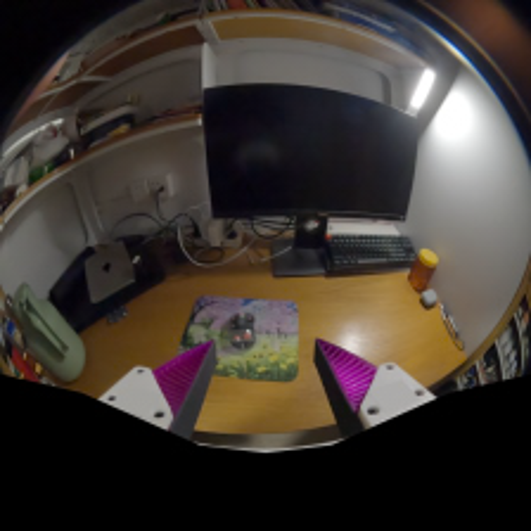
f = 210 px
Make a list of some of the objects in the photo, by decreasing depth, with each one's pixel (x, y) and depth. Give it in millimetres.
white wall socket: [138, 190]; 641 mm
white wall socket: [160, 181]; 634 mm
black computer keyboard: [344, 254]; 590 mm
orange pill bottle: [425, 264]; 489 mm
small white round object: [430, 297]; 473 mm
black computer mouse: [240, 328]; 425 mm
colorful floral mouse pad: [252, 337]; 422 mm
black computer monitor: [311, 155]; 415 mm

